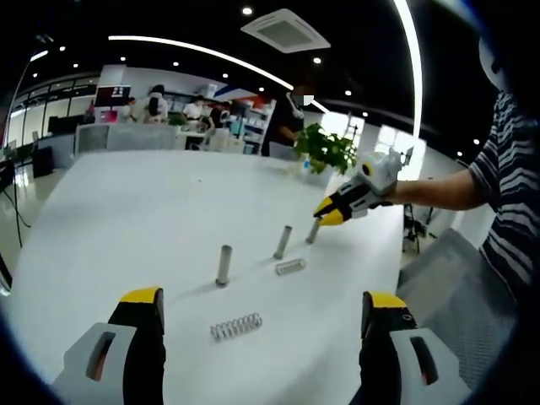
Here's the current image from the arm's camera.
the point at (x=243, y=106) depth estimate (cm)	372.7
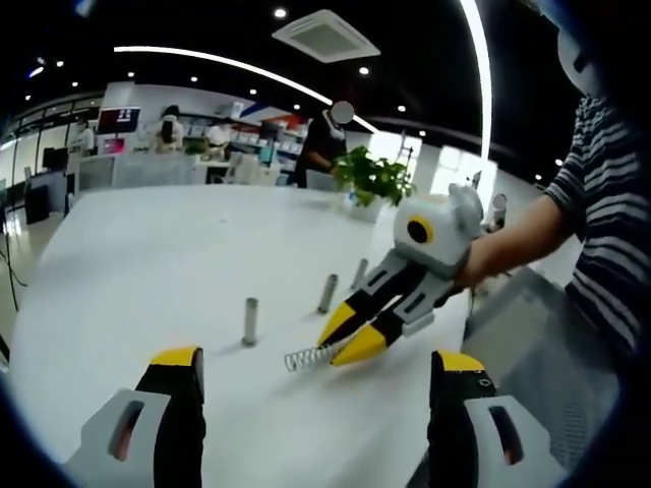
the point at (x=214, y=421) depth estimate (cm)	11.4
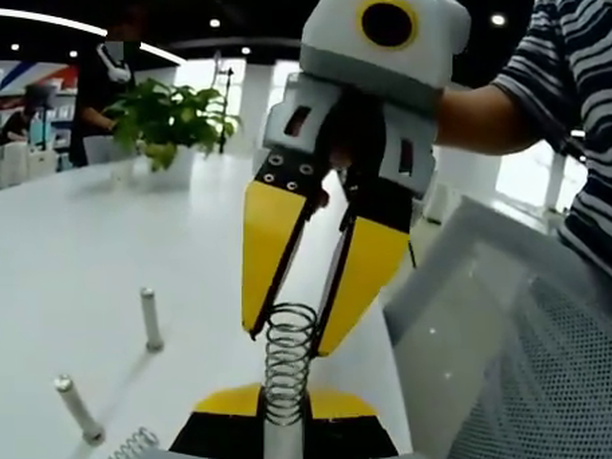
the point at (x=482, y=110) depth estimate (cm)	26.1
